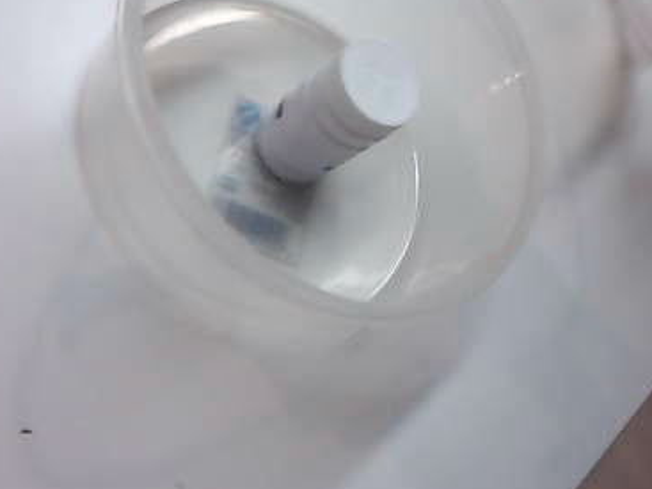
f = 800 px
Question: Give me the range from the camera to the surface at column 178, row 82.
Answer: About 30.4cm.

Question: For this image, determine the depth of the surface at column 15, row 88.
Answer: That's 27.5cm.

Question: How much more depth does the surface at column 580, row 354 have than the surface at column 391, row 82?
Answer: By about 10.5cm.

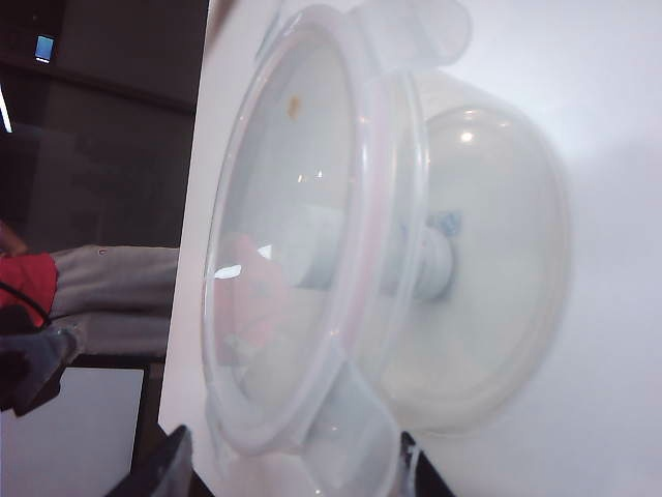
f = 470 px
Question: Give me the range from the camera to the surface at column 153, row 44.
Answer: About 279.1cm.

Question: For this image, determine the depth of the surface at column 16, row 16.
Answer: That's 249.7cm.

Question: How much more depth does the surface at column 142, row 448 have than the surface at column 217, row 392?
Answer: By about 113.4cm.

